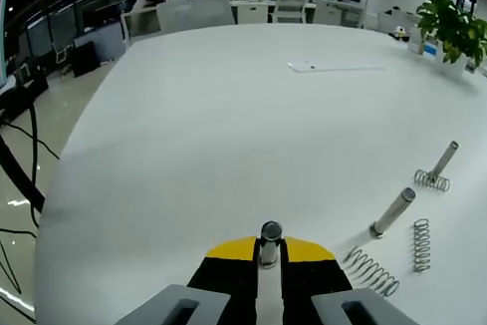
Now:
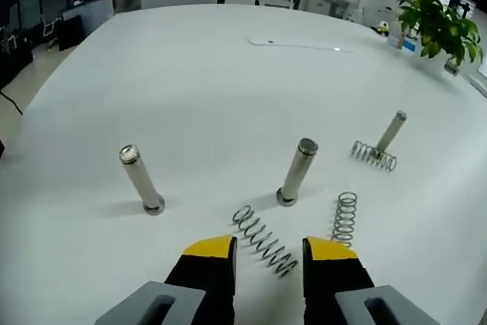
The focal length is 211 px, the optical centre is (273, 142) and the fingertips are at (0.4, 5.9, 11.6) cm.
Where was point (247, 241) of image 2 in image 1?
[357, 275]
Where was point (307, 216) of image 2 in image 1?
[392, 244]
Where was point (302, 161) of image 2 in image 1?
[402, 205]
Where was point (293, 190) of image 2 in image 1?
[386, 226]
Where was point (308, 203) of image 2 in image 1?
[392, 233]
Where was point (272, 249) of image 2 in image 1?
[381, 279]
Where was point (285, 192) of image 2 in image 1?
[378, 228]
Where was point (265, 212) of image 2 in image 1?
[365, 247]
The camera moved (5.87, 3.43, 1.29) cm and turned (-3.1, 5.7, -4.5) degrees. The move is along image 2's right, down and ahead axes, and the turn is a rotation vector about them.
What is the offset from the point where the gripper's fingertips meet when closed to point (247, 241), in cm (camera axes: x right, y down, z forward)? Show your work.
In image 1: (357, 275)
Lens distortion: too large to triangulate
Estimated depth ≈ 12.8 cm
Right of the camera ≈ -1.7 cm
Down from the camera ≈ 6.6 cm
Offset = (right, down, depth) − fingertips = (-1.7, 6.6, 12.8) − (0.4, 5.9, 11.6) = (-2.1, 0.7, 1.2) cm
If I closed now, would that point be between the fingertips? maybe
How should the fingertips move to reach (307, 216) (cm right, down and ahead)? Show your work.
In image 1: (392, 244)
Lens distortion: too large to triangulate
Estimated depth ≈ 15.0 cm
Right of the camera ≈ 2.5 cm
Down from the camera ≈ 5.6 cm
Offset = (right, down, depth) − fingertips = (2.5, 5.6, 15.0) − (0.4, 5.9, 11.6) = (2.1, -0.3, 3.4) cm
If I closed now, would that point be between the fingertips? no
